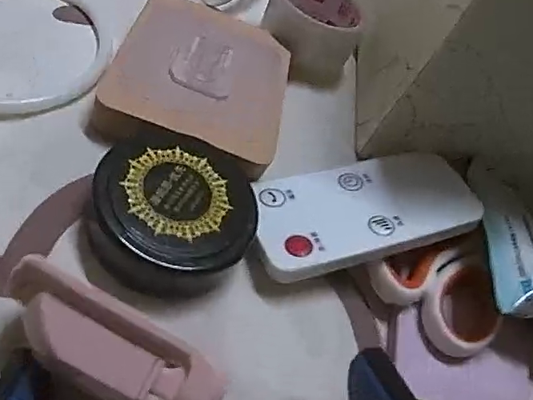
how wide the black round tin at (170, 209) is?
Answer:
0.047 m
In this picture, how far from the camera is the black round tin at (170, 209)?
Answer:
0.133 m
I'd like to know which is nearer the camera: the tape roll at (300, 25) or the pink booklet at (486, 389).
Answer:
The pink booklet
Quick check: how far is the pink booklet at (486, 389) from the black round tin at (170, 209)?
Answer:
0.125 m
